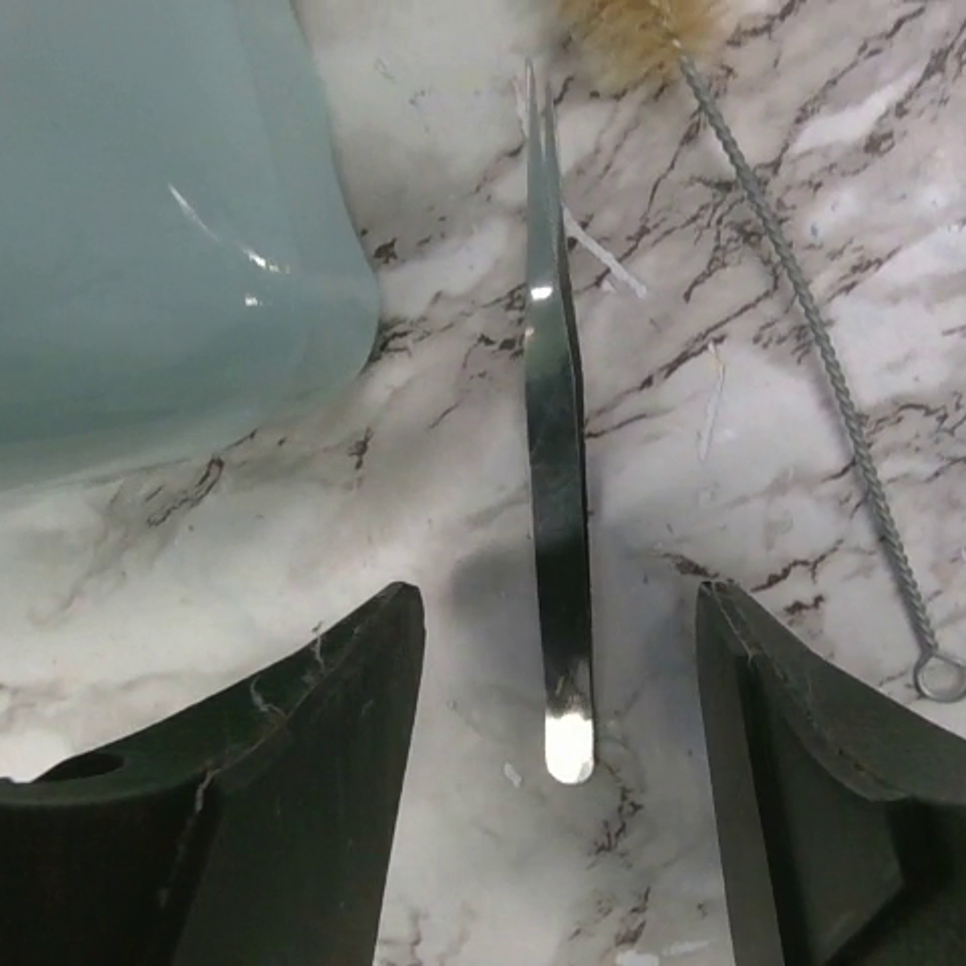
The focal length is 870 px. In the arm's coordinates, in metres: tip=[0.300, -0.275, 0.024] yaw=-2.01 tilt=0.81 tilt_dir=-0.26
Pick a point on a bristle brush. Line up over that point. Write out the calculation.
Bristle brush: at (642, 39)
Going straight down, the gripper lands at: (572, 594)
Offset right in the picture ≈ 0.013 m
Offset up in the picture ≈ 0.095 m
Picture right, in the arm's axes = (cos(yaw), sin(yaw)) = (cos(-2.01), sin(-2.01)) = (-0.425, -0.905)
Picture up, in the arm's axes = (-sin(yaw), cos(yaw)) = (0.905, -0.425)
Move = offset right * picture right + offset up * picture up = 0.013 * (-0.425, -0.905) + 0.095 * (0.905, -0.425) = (0.080, -0.052) m
New position = tip + move = (0.300, -0.275) + (0.080, -0.052) = (0.380, -0.327) m
Length of the move = sqrt(0.080^2 + (-0.052)^2) = 0.095 m
Already lined up (within 0.02 m)? 0.095 >= 0.02, so no
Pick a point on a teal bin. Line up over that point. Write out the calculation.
Teal bin: at (61, 286)
Going straight down, the gripper lands at: (572, 594)
Offset right in the picture ≈ -0.102 m
Offset up in the picture ≈ 0.057 m
Picture right, in the arm's axes = (cos(yaw), sin(yaw)) = (cos(-2.01), sin(-2.01)) = (-0.425, -0.905)
Picture up, in the arm's axes = (-sin(yaw), cos(yaw)) = (0.905, -0.425)
Move = offset right * picture right + offset up * picture up = -0.102 * (-0.425, -0.905) + 0.057 * (0.905, -0.425) = (0.095, 0.068) m
New position = tip + move = (0.300, -0.275) + (0.095, 0.068) = (0.395, -0.207) m
Length of the move = sqrt(0.095^2 + 0.068^2) = 0.117 m
Already lined up (within 0.02 m)? 0.117 >= 0.02, so no
